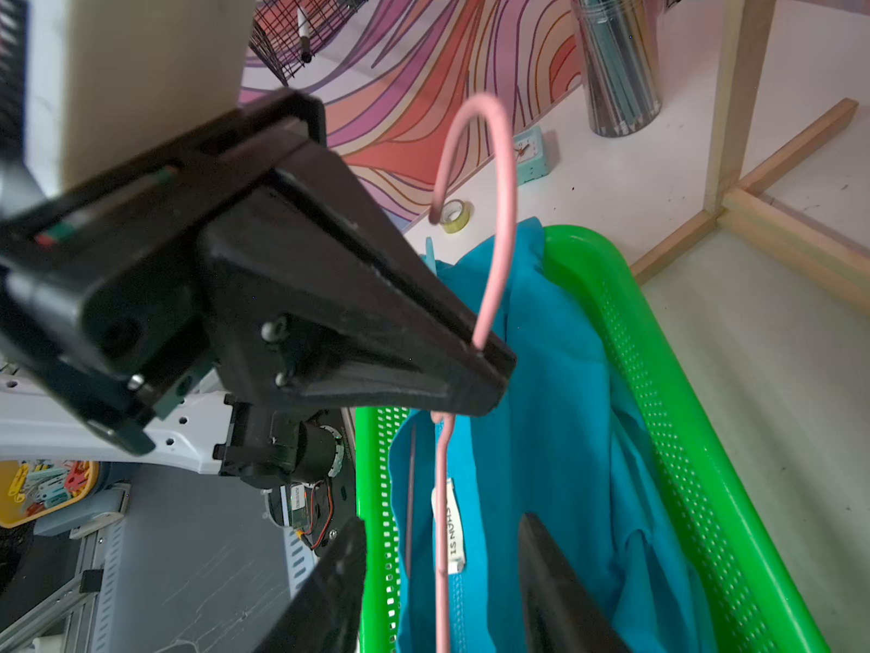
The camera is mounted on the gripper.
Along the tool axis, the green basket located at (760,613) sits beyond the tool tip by 1.9 inches.
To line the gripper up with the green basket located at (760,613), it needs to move 6.4 inches to the right.
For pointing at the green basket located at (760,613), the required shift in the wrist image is down.
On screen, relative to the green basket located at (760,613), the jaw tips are higher.
